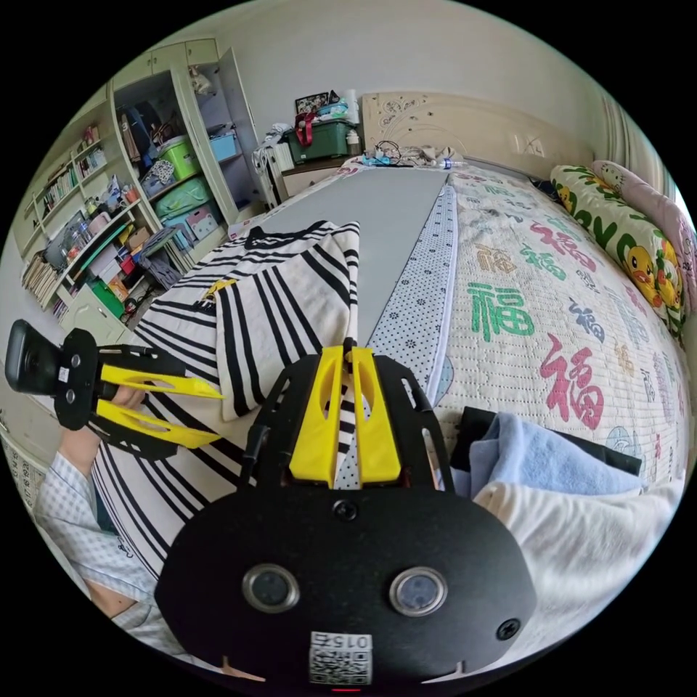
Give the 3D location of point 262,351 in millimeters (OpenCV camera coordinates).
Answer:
(-97, -1, 216)

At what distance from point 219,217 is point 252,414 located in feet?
7.693

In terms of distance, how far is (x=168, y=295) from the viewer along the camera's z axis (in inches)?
14.15

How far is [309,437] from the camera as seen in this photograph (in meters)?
0.069

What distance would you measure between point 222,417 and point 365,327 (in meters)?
0.177

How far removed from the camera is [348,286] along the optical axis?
236 millimetres

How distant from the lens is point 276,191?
1.361 meters

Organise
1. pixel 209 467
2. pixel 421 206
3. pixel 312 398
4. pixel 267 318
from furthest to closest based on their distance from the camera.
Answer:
1. pixel 421 206
2. pixel 267 318
3. pixel 209 467
4. pixel 312 398

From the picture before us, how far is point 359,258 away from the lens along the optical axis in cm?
29.2

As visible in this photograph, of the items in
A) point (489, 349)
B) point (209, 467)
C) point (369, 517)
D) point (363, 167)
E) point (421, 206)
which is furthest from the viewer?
point (363, 167)

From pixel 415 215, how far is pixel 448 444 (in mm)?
444

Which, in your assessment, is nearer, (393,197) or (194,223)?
(393,197)

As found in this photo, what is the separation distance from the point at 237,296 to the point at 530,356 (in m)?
0.400

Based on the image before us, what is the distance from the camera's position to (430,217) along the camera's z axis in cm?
36.7

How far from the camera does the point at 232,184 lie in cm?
160.6

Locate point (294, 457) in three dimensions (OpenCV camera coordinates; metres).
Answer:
(-0.018, 0.035, 0.062)

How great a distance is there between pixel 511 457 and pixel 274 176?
1982 mm

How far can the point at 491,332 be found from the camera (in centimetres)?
20.0

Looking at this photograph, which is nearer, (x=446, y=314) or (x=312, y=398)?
(x=312, y=398)

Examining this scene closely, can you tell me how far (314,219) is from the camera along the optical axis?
42.1 cm

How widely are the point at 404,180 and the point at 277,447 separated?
2.949 ft

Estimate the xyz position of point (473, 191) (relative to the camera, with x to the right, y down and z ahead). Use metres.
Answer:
(0.460, -0.593, 0.531)
